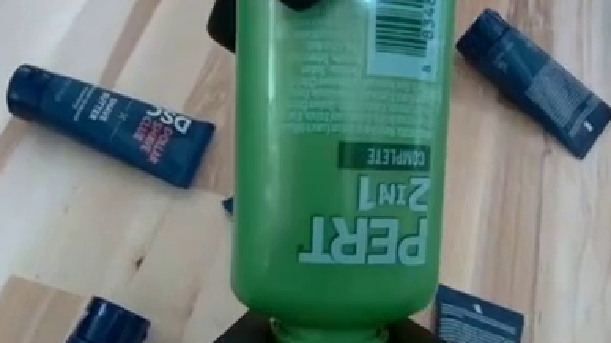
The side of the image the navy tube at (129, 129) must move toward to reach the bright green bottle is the right.
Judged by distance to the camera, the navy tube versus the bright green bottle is farther.
